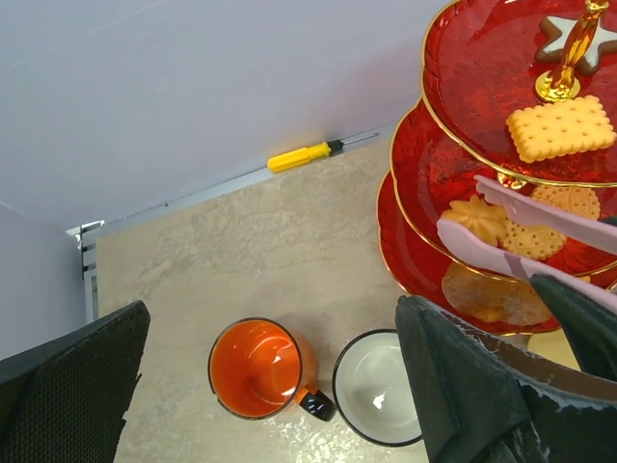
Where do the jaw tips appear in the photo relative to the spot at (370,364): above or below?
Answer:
In the photo, the jaw tips are above the spot at (370,364).
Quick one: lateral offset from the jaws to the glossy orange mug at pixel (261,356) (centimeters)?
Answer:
From here, 3.4 cm left.
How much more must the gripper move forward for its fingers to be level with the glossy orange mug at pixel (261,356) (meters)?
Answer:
0.125 m.
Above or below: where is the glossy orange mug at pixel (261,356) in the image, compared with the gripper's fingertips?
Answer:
In the image, the glossy orange mug at pixel (261,356) is below the gripper's fingertips.
